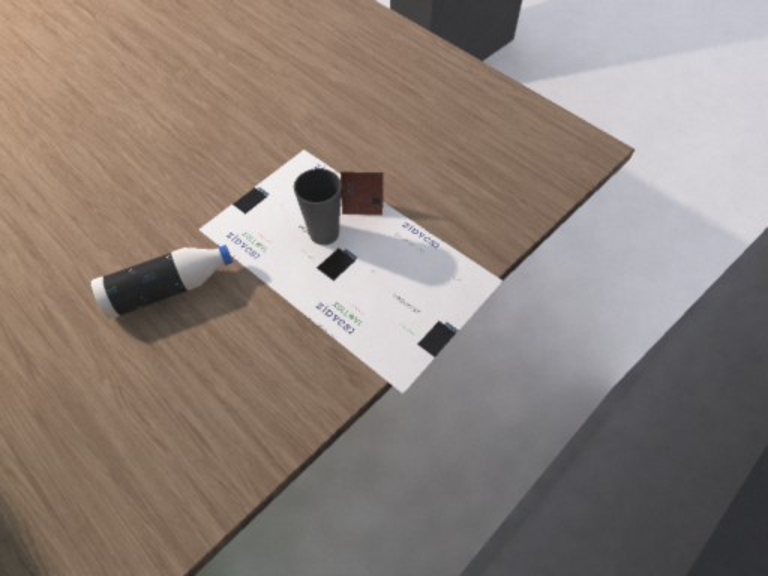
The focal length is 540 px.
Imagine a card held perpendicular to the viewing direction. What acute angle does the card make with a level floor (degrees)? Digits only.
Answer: 32
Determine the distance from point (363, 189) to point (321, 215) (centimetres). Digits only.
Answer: 11
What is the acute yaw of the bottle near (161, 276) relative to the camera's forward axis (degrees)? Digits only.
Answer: 64
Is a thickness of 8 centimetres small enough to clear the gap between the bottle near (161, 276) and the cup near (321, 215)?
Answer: Yes
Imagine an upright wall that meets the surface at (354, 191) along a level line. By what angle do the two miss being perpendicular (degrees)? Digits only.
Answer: 70
